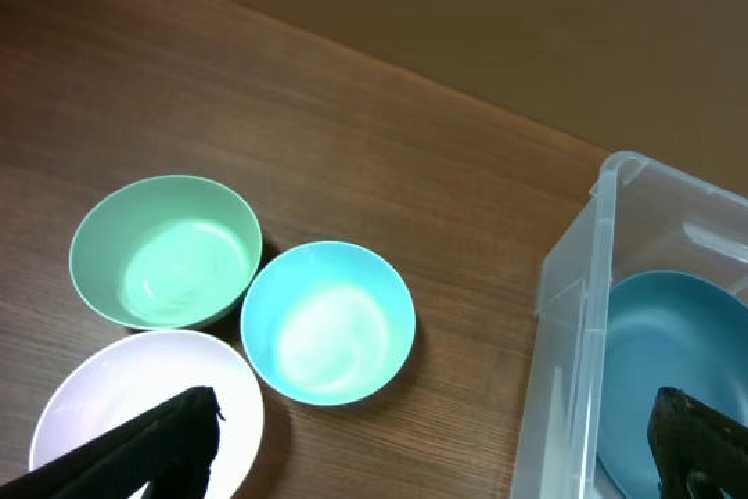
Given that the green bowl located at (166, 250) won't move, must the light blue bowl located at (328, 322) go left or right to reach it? left
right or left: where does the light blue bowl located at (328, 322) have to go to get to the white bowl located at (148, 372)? left
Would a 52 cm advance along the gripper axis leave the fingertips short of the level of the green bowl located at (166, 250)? no
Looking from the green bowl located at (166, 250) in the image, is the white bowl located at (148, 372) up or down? down
